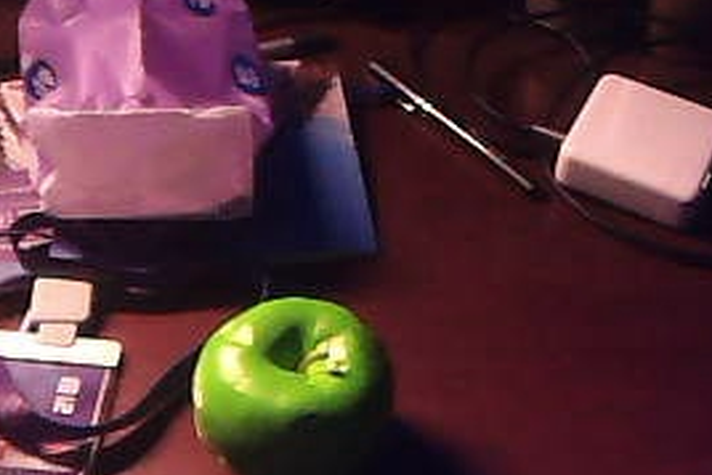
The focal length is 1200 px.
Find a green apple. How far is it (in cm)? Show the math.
Location: (293, 375)
Edge pixels: (226, 324), (365, 463)
Size in the image = sqrt((365 - 226)**2 + (463 - 324)**2) = 197 px
Physical size ~ 8.0 cm
Depth = focal length * physical size / size in the image = 1200 * 8.0 / 197 = 48.7 cm
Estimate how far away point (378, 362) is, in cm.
49.1
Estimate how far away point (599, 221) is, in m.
0.651
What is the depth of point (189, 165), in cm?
56.9
